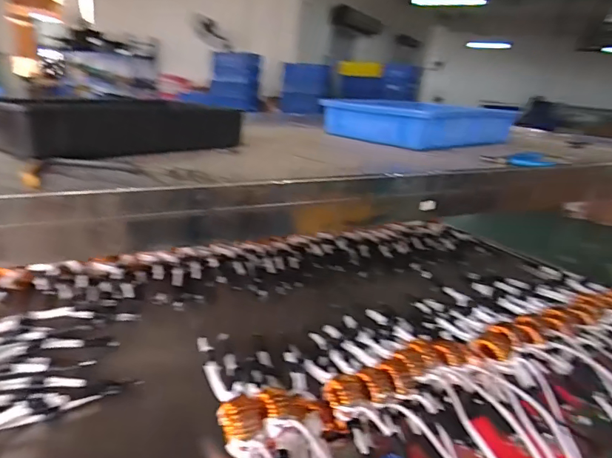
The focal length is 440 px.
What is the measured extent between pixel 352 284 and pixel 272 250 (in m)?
0.232

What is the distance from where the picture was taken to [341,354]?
765mm

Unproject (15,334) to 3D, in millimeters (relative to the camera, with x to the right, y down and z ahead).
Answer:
(-499, 180, 737)

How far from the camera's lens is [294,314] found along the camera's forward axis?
1.018m

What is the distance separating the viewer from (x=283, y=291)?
1.054 metres

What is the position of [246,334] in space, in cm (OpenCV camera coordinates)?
(-13.3, 23.5, 96.7)

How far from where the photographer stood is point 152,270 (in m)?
1.015

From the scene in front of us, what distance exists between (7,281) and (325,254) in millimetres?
740

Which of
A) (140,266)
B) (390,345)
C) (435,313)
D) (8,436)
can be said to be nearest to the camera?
(8,436)

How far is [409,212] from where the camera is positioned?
22.03 inches

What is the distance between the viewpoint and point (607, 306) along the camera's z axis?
1.015 m

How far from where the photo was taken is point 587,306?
3.199 ft

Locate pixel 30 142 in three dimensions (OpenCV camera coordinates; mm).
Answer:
(-330, -104, 520)

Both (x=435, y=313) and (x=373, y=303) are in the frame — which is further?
(x=373, y=303)

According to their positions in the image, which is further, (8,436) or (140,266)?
(140,266)

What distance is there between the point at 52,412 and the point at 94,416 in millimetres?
58

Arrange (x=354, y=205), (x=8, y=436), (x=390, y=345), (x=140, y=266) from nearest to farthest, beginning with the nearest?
(x=354, y=205) → (x=8, y=436) → (x=390, y=345) → (x=140, y=266)

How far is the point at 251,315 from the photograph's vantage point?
3.332 feet

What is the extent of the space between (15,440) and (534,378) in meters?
0.825

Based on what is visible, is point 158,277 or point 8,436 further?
point 158,277

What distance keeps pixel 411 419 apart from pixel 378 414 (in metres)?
0.050

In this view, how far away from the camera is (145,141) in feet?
2.061

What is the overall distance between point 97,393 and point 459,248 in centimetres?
112.0
